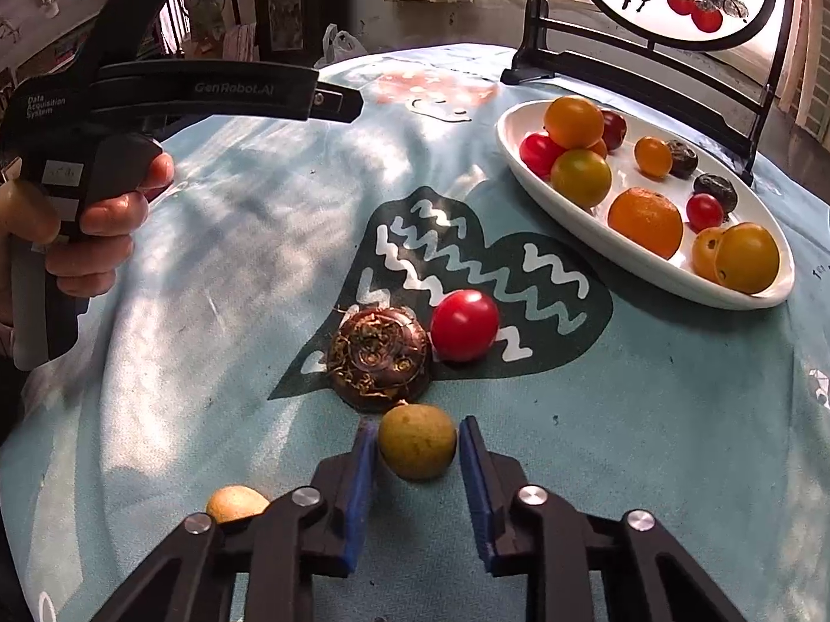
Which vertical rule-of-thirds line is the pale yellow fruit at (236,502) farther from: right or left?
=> Right.
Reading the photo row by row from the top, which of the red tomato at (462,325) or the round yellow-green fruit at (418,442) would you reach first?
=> The red tomato.
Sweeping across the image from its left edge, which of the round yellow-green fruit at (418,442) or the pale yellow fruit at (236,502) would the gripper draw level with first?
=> The pale yellow fruit.
